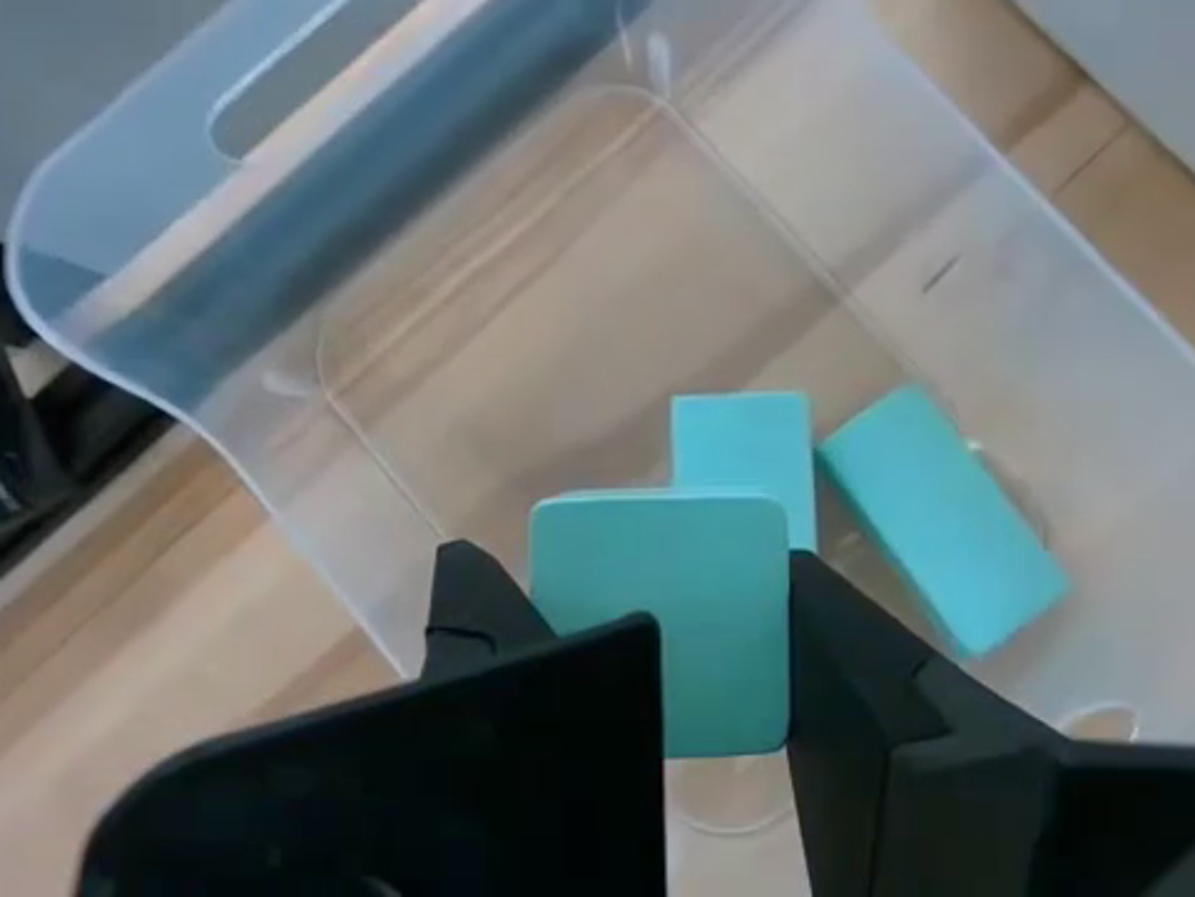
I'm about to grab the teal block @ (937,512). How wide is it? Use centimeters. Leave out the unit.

2.8

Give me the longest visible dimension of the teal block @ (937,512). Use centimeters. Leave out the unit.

6.0

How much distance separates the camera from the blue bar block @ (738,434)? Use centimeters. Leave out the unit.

17.3

